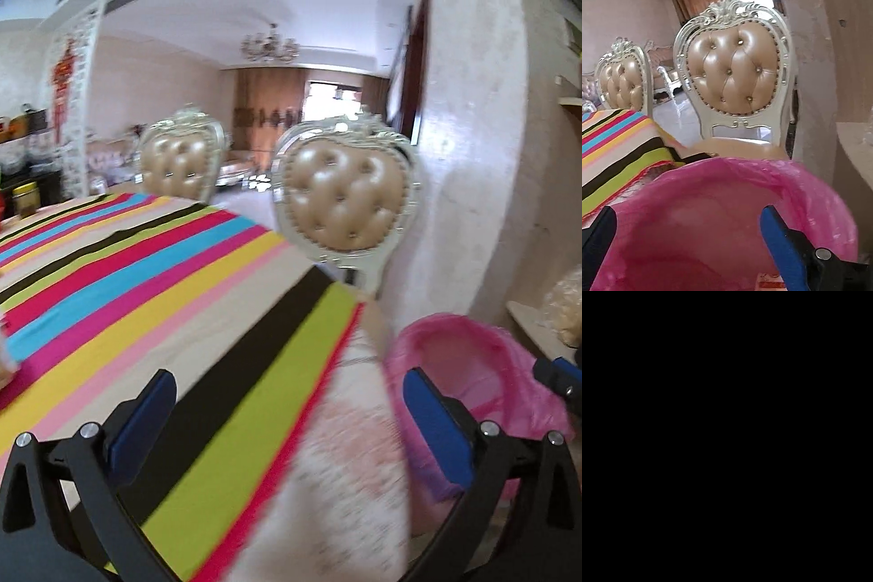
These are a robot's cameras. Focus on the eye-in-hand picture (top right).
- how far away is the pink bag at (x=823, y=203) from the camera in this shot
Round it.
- 7 in
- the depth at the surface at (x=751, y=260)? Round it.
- 11 in
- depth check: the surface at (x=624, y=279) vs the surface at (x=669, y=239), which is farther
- the surface at (x=669, y=239)
